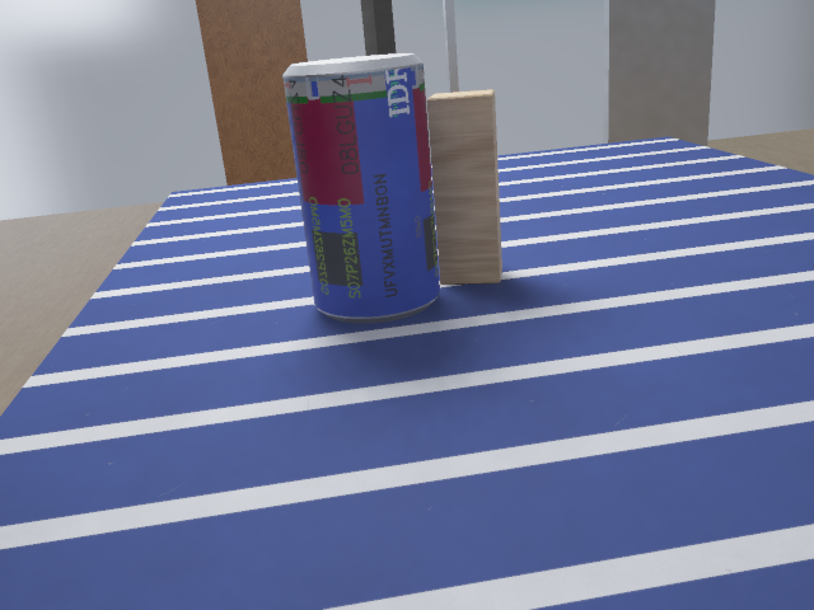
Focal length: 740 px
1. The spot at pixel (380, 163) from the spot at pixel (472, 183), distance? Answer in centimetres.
7
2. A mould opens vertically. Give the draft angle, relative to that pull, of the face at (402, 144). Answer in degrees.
0
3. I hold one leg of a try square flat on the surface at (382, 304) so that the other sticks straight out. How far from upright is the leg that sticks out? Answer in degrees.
90
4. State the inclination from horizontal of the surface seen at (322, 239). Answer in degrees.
90
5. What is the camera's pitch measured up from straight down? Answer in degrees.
70
